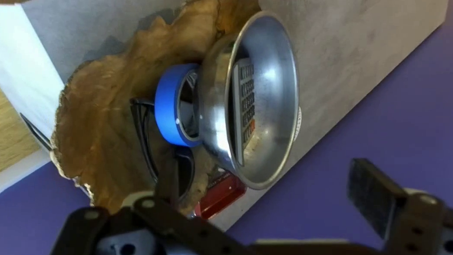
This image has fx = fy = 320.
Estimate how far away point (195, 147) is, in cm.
38.6
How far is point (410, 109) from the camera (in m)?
0.785
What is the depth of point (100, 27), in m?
0.323
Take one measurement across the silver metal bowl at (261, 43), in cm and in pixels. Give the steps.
Actual size ~ 15.9 cm
Edges: (247, 22), (247, 185)
Apparent size = 185 - 22 = 163 px
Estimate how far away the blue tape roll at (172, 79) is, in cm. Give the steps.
Actual size ~ 8.7 cm
Edges: (176, 65), (178, 144)
Apparent size = sqrt((178 - 176)**2 + (144 - 65)**2) = 79 px
Distance = focal length * actual size / apparent size = 320 * 8.7 / 79 = 35.2 cm
